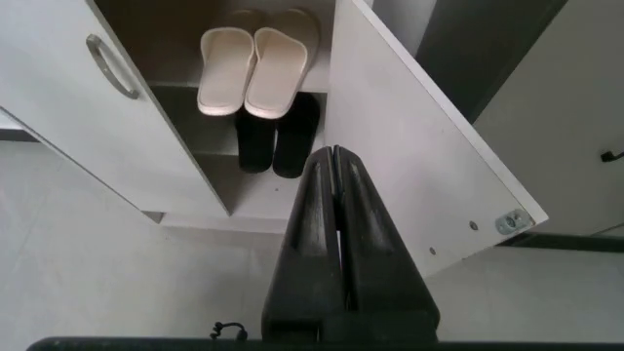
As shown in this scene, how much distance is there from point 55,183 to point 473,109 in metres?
1.340

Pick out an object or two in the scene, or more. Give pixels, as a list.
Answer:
- open door [419, 146]

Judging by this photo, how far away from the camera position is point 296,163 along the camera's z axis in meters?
0.738

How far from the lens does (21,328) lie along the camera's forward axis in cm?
95.7

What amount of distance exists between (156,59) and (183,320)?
2.460 ft

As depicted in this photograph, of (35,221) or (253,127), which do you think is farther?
(35,221)

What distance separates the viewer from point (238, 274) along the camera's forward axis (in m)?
0.988

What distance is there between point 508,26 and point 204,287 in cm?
97.7

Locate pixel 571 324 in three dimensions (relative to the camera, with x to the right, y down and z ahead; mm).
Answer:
(783, 441, 934)

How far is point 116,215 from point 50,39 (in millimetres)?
886

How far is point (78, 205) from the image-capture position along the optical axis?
1111 millimetres

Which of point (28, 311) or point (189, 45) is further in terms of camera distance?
point (28, 311)

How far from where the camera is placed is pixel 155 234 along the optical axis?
1.048 m

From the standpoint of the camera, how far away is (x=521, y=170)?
572 mm

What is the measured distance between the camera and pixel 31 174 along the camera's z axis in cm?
113.2

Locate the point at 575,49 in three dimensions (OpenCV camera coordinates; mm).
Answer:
(310, -147, 363)

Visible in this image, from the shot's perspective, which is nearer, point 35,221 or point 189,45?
point 189,45

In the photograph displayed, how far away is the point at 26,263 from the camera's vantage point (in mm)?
1027
